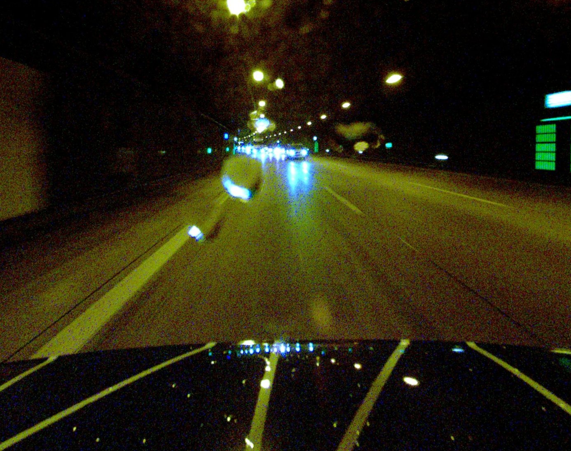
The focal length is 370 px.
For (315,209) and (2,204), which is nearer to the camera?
(2,204)

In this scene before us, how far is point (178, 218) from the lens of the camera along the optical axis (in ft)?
30.7

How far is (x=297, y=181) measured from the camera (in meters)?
17.8

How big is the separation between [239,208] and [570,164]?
12209 millimetres

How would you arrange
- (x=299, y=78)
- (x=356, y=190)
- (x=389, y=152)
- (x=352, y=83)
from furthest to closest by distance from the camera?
(x=389, y=152) > (x=352, y=83) > (x=299, y=78) > (x=356, y=190)

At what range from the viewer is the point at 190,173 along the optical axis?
23.7 meters

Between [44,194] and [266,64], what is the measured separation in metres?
9.57

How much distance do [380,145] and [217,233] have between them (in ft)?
102

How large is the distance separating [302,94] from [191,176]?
8.99 metres

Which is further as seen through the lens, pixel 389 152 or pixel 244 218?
pixel 389 152

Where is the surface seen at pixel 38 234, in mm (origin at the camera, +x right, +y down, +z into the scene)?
(-4883, 159, 7511)

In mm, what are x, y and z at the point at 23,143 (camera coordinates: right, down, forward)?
(-5625, -1733, 7758)

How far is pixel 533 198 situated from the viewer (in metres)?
10.4

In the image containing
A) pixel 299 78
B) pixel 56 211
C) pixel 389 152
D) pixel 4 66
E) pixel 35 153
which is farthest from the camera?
pixel 389 152

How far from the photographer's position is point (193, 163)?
981 inches

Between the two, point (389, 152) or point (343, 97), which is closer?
point (343, 97)

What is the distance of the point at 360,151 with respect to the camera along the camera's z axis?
143 ft

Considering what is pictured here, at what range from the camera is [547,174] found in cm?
1468

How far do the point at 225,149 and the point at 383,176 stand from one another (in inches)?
1215

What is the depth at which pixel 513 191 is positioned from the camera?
11.8 m

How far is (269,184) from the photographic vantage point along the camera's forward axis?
54.9 feet

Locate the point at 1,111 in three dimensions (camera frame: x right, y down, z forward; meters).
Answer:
(-5.61, -2.22, 7.03)

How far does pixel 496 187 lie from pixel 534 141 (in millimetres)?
4244
